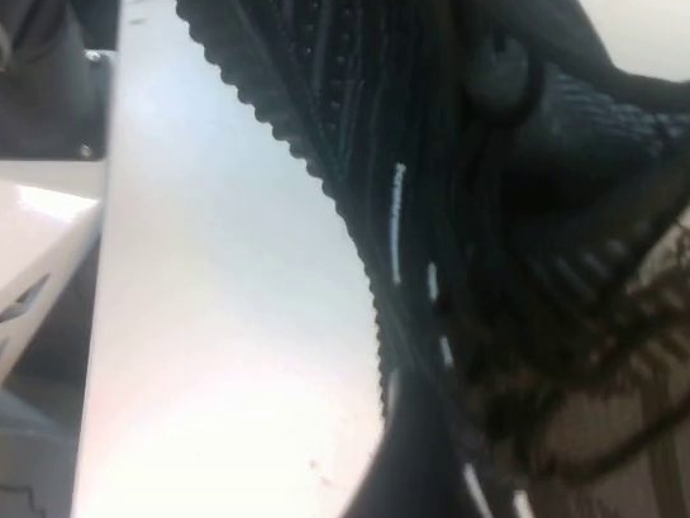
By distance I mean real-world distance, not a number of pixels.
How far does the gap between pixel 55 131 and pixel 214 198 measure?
99mm

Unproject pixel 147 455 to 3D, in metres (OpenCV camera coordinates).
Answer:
(-0.105, 0.105, 0.401)

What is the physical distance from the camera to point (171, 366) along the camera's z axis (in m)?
0.423

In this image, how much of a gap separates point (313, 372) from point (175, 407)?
0.078 meters

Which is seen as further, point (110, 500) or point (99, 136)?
point (99, 136)

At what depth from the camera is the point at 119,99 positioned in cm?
49.5

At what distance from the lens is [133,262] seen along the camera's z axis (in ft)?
1.468

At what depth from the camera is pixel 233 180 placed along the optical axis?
47.6cm

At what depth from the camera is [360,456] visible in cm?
40.9

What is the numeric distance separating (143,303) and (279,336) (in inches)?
3.19

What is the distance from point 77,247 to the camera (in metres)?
0.450

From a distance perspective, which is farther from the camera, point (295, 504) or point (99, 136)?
point (99, 136)

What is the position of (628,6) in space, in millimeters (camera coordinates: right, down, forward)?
(204, -181, 568)

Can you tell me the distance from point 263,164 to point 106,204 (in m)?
0.100

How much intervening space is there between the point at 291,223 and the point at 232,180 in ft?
0.156

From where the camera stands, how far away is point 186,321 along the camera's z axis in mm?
435

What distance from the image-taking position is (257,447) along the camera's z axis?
1.335 ft

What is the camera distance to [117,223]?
45.7 centimetres

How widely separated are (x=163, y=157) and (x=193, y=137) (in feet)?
0.076

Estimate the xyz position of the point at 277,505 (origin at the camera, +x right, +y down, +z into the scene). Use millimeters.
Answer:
(-35, 129, 394)
